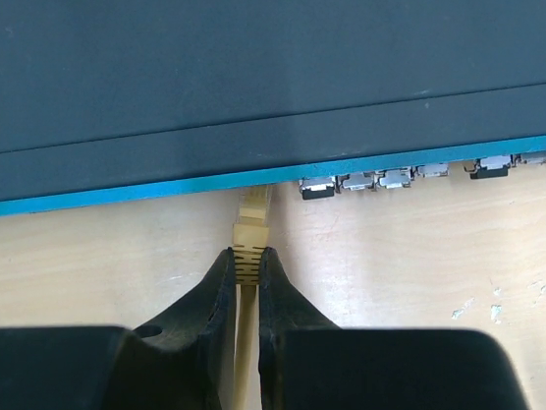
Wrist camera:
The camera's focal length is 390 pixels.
- What's the z-distance of the switch @ <244, 67> from the camera in cm?
- 12.2 cm.
- what depth is the plug @ <253, 215> at
Give it in cm.
- 14.2 cm.
- Quick one: the spot at pixel <433, 340> or the spot at pixel <234, 48>, which is farther out from the camera?
- The spot at pixel <234, 48>.
- Looking at this photo, what's the depth of the spot at pixel <482, 4> in cm?
- 12.0 cm.
- Length of the straight line joining the spot at pixel <433, 340> and the plug @ <253, 215> in cm?
- 11.1 cm.
- I need the actual distance from the switch @ <244, 67> to the spot at pixel <482, 4>, not the on-screen one. Give it in cm.
- 7.6 cm.
- What's the range from the camera to the spot at pixel <37, 95> in cm?
- 12.3 cm.
